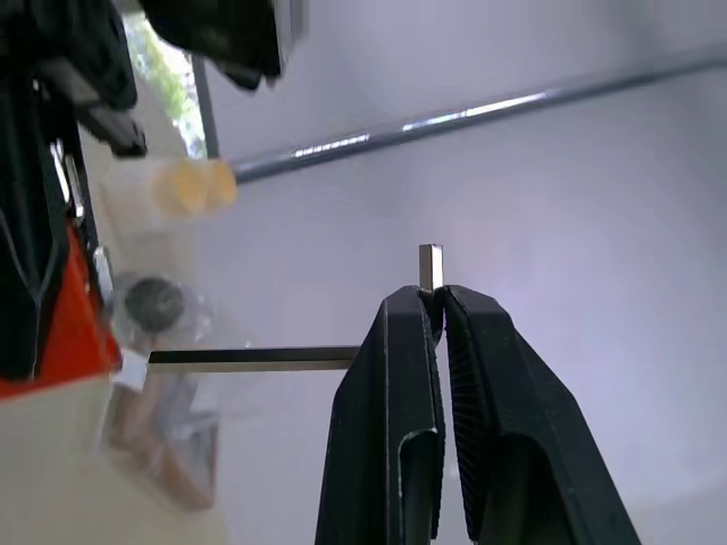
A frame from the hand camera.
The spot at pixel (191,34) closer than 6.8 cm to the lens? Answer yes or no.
no
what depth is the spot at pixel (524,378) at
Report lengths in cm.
6.6 cm
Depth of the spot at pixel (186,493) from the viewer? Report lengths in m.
0.459 m
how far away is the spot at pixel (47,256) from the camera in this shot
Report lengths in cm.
9.9 cm
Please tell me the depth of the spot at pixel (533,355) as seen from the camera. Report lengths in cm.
7.1 cm
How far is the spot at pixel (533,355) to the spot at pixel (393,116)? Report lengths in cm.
87.9 cm
